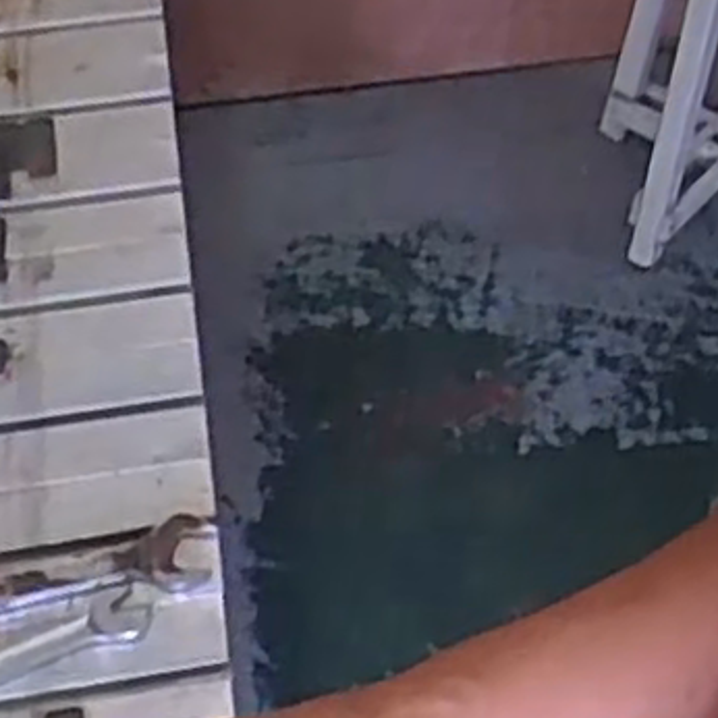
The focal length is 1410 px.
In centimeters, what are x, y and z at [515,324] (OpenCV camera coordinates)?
(21.5, -4.7, 192.3)

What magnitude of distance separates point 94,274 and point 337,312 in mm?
949

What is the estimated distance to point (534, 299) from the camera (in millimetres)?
1951

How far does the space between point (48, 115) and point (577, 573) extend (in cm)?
95.3

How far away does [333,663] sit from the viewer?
171.2 centimetres

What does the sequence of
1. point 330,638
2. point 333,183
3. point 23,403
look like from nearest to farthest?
point 23,403
point 330,638
point 333,183

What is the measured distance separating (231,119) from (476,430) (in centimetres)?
64.5

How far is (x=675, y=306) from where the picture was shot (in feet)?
6.421

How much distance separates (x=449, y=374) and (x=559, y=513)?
0.258 metres

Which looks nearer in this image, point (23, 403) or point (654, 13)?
point (23, 403)

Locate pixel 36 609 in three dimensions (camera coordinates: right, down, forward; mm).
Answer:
(-197, 153, 876)

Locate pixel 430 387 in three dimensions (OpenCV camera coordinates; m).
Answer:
(0.097, 0.038, 1.904)

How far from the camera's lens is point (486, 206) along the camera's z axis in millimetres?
2082

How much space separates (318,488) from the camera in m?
1.799

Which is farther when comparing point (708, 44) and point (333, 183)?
point (333, 183)

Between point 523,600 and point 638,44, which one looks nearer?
point 523,600

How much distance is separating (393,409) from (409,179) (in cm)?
40.5

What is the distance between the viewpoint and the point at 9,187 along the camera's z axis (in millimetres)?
1091

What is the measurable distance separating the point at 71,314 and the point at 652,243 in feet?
3.742

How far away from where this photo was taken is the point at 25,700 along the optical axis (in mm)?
849

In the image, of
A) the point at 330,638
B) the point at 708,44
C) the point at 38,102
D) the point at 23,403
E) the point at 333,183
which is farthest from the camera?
the point at 333,183

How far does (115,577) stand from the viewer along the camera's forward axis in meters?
0.888

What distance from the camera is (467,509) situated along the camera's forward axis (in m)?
1.777
